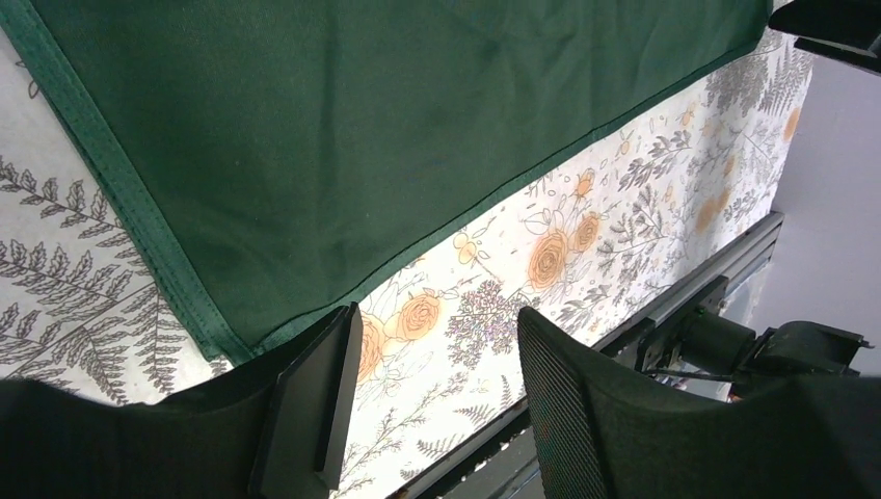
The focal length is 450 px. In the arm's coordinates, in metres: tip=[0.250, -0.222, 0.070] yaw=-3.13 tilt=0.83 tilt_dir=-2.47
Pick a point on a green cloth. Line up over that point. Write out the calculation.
Green cloth: pixel (301, 132)
Spot straight below the gripper: (349, 257)
Error right in the picture ≈ -0.015 m
Error up in the picture ≈ 0.053 m
Picture right, in the arm's axes = (cos(yaw), sin(yaw)) = (cos(-3.13), sin(-3.13)) = (-1.000, -0.012)
Picture up, in the arm's axes = (-sin(yaw), cos(yaw)) = (0.012, -1.000)
Move = error right × picture right + error up × picture up = -0.015 × (-1.000, -0.012) + 0.053 × (0.012, -1.000) = (0.016, -0.053) m
Goal = tip + move = (0.250, -0.222) + (0.016, -0.053) = (0.266, -0.275) m
Length of the move = √(0.016² + (-0.053)²) = 0.055 m
Lined up to begin with (within 0.02 m)? 0.055 ≥ 0.02, so no
